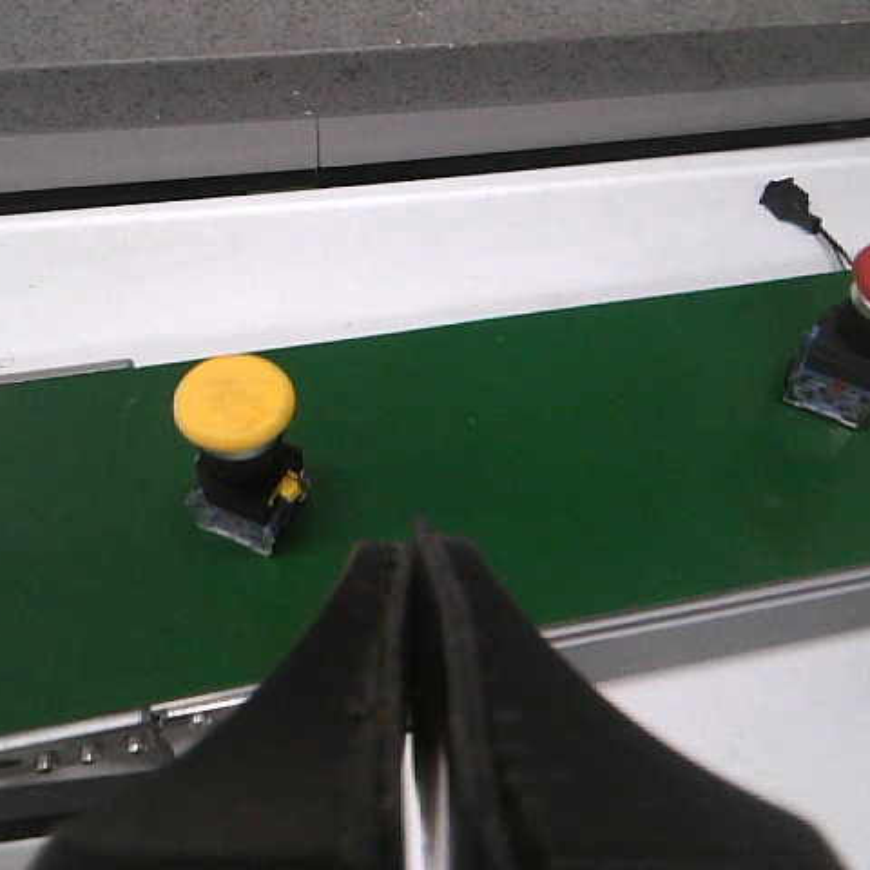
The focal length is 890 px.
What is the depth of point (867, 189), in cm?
57.8
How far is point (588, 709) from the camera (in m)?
0.075
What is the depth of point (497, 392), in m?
0.380
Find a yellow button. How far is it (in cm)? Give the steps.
Position in the image: (234, 403)
Endpoints: (174, 406), (294, 406)
Size in the image = 294 − 174 = 120 px
Physical size ≈ 3.7 cm
Depth = focal length × physical size / size in the image = 890 × 3.7 / 120 = 27.4 cm
